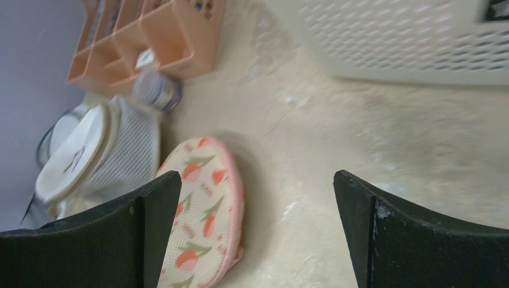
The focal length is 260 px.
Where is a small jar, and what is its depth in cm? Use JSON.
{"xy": [156, 89], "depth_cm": 40.0}
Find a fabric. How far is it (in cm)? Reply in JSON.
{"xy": [204, 253], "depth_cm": 27.2}
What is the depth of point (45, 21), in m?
0.615
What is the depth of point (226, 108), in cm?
36.7
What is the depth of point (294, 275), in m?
0.255
